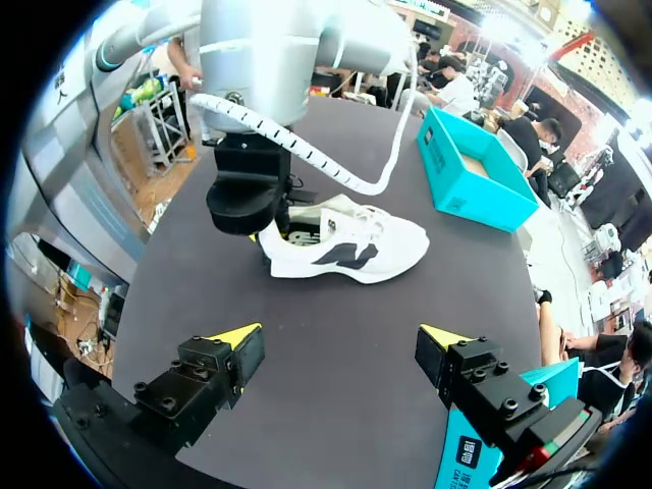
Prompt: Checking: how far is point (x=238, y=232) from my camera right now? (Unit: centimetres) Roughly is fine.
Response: 18 centimetres.

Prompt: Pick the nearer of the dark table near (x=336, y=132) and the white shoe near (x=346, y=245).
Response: The white shoe.

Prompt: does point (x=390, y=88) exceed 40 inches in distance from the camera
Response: Yes.

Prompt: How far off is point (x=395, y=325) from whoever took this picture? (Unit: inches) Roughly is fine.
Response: 13 inches.

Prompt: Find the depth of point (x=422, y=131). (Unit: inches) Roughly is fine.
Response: 24 inches.

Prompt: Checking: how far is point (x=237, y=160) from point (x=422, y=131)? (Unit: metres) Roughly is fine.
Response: 0.66 metres.

